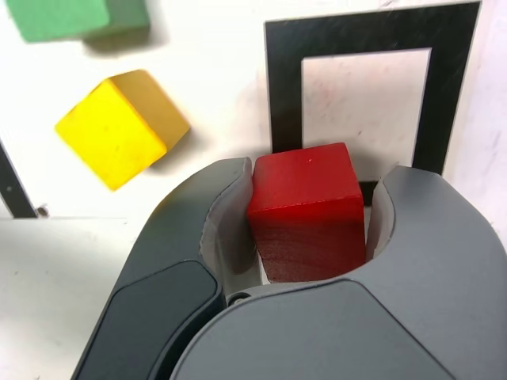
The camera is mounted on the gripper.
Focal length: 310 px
(1) Is the yellow cube at (x=127, y=123) wider than what fits between fingers that open to 33 millimeters? Answer yes or no.
Solution: yes
(2) Considering only the image's vertical axis, to reach the black strip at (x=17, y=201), which way does the yellow cube at (x=127, y=123) need to move?
Solution: down
(3) In camera depth, does carrying the black strip to the red cube at (x=305, y=207) take it farther from the lens or closer to the lens?
Solution: closer
(4) In this photo, which way must the red cube at (x=305, y=207) travel vertically to reach the green cube at (x=43, y=20): up or down?
Solution: up
(5) Relative to the green cube at (x=43, y=20), is the yellow cube at (x=127, y=123) on the left or the right in the image?
Solution: right
(6) Toward the red cube at (x=305, y=207): must the black strip shift left or right in the frame?
Solution: right
(7) Moving the green cube at (x=43, y=20) so it sits at the black strip: farther from the camera, or closer to the camera?
Solution: farther
(8) Which way does the black strip need to move relative to the camera to reach the yellow cube at (x=127, y=123), farther or closer?
Solution: closer
